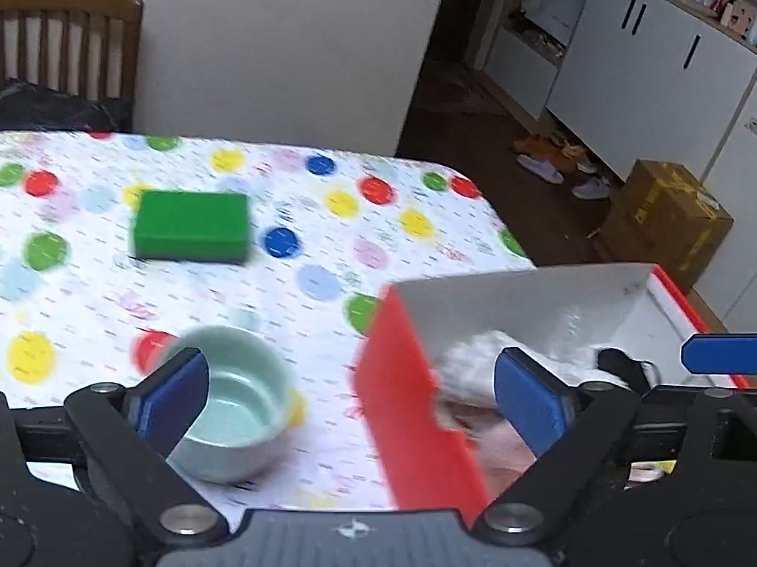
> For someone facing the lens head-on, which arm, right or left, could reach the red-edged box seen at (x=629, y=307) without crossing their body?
left
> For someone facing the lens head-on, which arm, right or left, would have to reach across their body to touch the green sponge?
left
